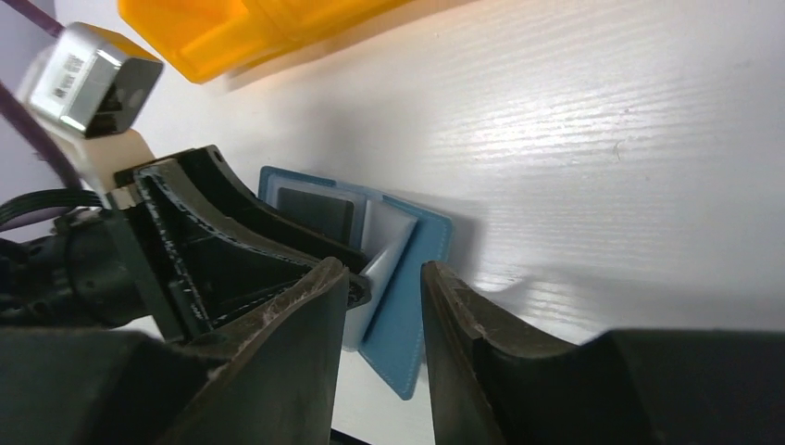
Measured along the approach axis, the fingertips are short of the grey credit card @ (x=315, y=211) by nine centimetres.
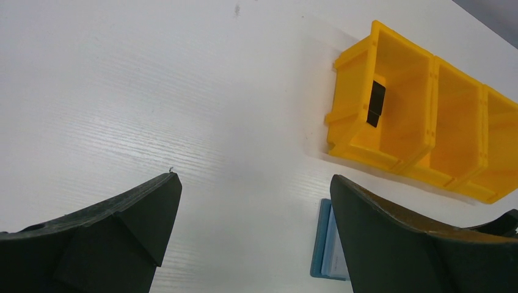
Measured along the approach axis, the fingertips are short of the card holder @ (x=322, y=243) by four centimetres.
